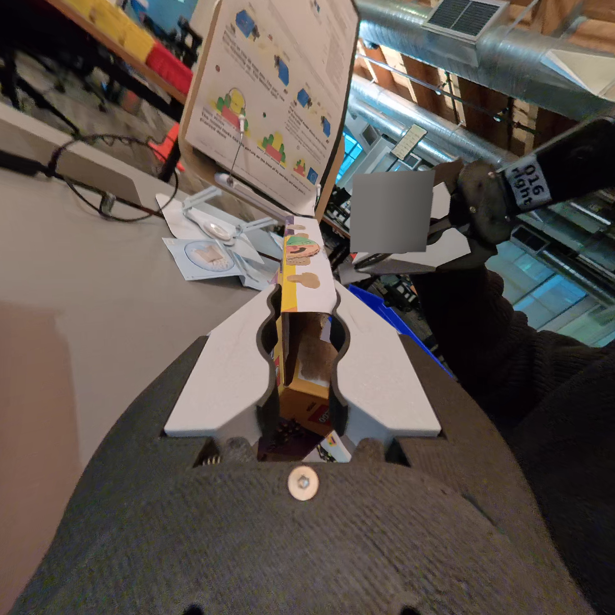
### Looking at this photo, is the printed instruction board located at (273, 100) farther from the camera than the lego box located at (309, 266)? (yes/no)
Yes.

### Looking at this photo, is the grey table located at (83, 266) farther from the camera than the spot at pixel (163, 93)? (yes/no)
No.

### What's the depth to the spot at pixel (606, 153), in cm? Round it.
15cm.

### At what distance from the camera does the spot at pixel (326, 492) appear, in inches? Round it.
2in.

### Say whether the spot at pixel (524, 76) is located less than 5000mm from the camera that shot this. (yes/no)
Yes.

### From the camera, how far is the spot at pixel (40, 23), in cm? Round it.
107cm.

